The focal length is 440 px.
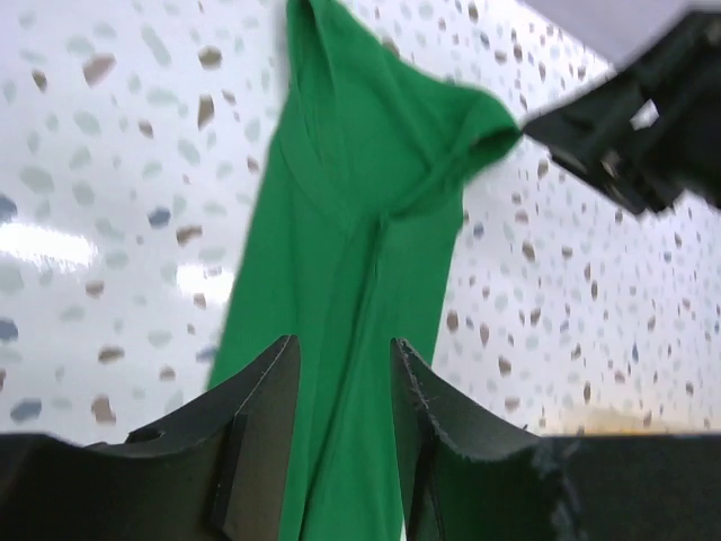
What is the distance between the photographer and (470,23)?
476mm

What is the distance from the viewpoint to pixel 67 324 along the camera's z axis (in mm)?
280

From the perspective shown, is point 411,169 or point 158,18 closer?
point 158,18

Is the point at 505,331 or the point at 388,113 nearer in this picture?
the point at 388,113

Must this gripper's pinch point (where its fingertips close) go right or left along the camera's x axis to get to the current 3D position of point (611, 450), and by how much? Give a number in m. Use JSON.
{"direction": "right", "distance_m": 0.027}

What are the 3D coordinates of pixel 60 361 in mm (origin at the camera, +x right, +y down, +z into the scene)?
(-195, 55, 276)

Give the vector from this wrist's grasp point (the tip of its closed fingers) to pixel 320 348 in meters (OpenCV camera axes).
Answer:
(-0.029, 0.035, 0.201)

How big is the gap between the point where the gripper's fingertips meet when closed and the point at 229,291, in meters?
0.204

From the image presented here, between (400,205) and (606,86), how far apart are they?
17.5 centimetres

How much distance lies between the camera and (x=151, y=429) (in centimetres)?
7.4

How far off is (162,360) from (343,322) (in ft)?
0.447

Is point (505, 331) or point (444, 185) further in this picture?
point (505, 331)

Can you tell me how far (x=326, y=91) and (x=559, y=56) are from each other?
33.8 cm

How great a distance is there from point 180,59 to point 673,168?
1.135ft

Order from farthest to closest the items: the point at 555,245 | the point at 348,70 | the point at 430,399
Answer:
the point at 555,245 → the point at 348,70 → the point at 430,399

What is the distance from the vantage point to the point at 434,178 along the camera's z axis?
0.406m

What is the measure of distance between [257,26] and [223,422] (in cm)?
37.4

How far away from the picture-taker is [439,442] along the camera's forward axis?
0.068 m

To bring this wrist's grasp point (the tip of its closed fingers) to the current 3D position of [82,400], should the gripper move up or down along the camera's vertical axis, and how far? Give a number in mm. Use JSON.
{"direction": "down", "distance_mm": 57}

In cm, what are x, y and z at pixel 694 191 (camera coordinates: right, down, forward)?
(18.7, -4.8, 24.9)

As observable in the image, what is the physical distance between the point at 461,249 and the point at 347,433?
0.205m

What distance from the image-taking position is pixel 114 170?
11.91 inches

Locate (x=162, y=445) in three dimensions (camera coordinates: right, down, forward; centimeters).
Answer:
(-3.0, 2.5, 6.3)

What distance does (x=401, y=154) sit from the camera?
40.3 centimetres

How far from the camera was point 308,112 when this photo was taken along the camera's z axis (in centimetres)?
36.4

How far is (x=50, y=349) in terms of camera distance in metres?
0.274

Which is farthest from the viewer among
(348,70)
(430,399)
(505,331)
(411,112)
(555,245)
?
(555,245)
